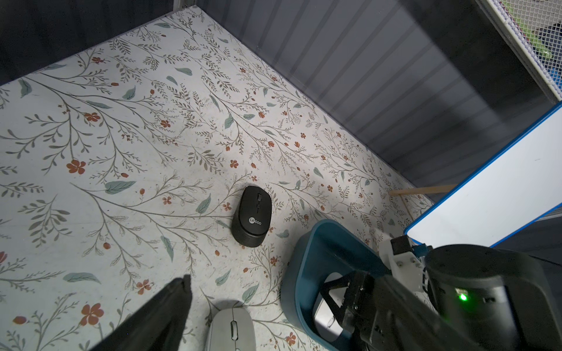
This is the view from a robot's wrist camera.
What is the full left/right, up/down, forward/back move of the jaws toward the grey-white mouse near x=231, y=330?
[A] right 5.9 cm, down 17.2 cm and forward 6.8 cm [B] left 5.9 cm, down 17.2 cm and forward 6.8 cm [C] right 5.9 cm, up 17.2 cm and forward 6.8 cm [D] left 5.9 cm, up 17.2 cm and forward 6.8 cm
B
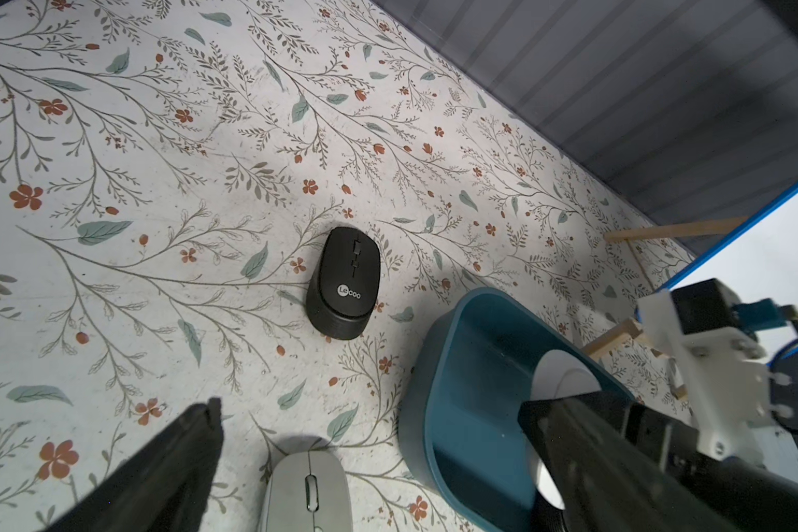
What is the full left/right, up/down, forward/back move of the jaws toward the grey-white mouse near x=306, y=499?
[A] right 4.7 cm, down 16.0 cm and forward 6.1 cm [B] left 4.7 cm, up 16.0 cm and forward 6.1 cm [C] left 4.7 cm, down 16.0 cm and forward 6.1 cm [D] right 4.7 cm, up 16.0 cm and forward 6.1 cm
C
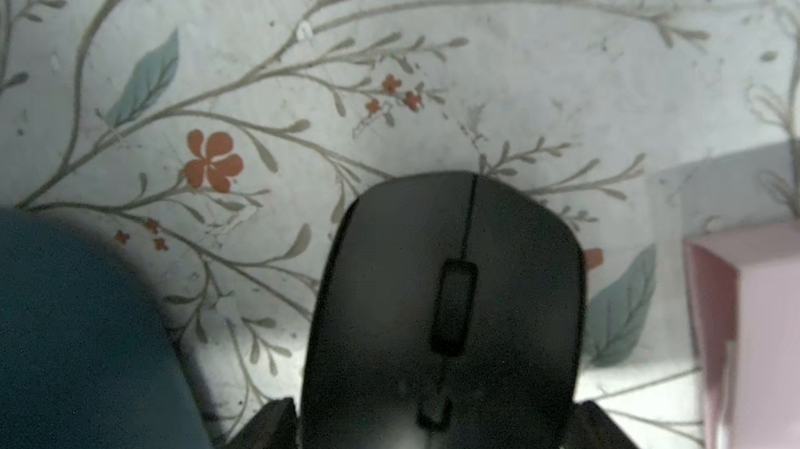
What is the full left/right, up/down, forward/back move of the jaws toward the black mouse near x=442, y=360?
[A] right 0.1 cm, up 2.5 cm and back 0.5 cm [B] right 0.1 cm, down 2.5 cm and back 0.5 cm
A
